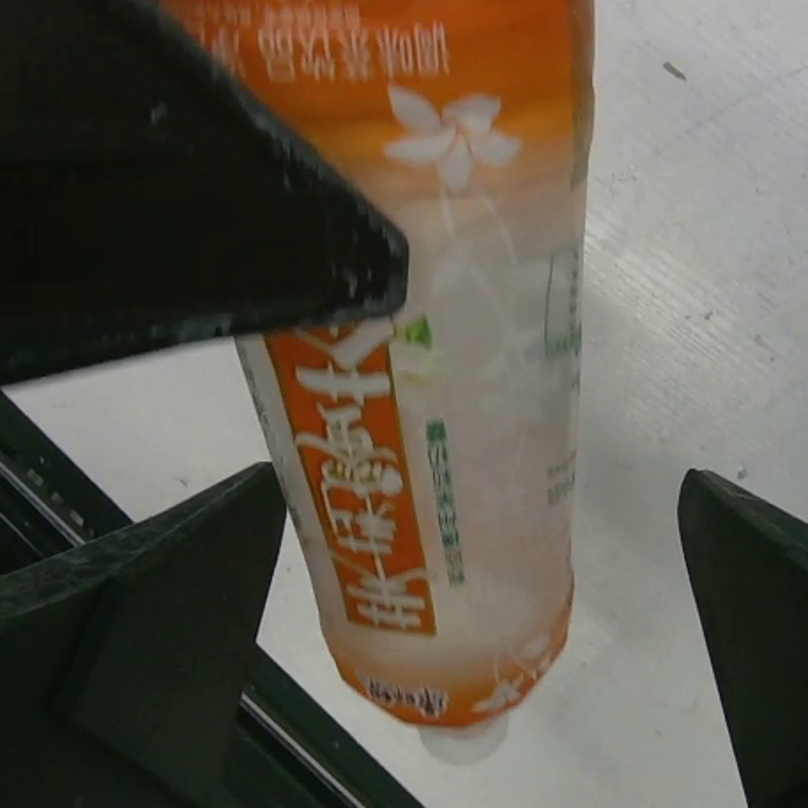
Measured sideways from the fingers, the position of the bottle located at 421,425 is 0.9 cm to the left.
